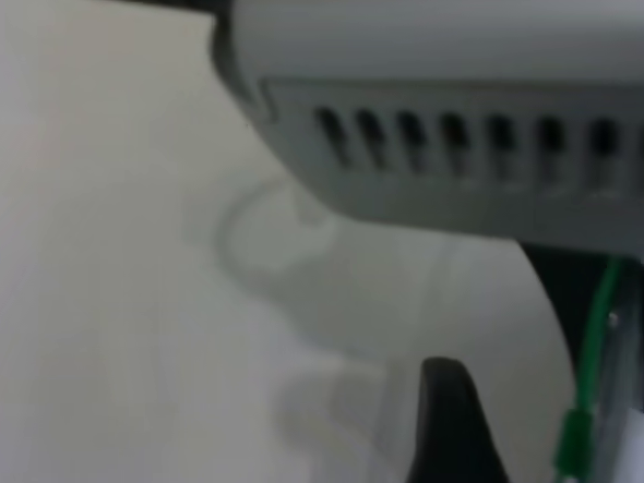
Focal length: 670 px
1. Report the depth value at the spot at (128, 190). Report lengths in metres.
0.283
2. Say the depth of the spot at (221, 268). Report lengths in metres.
0.270
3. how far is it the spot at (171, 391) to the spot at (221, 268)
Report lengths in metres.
0.052
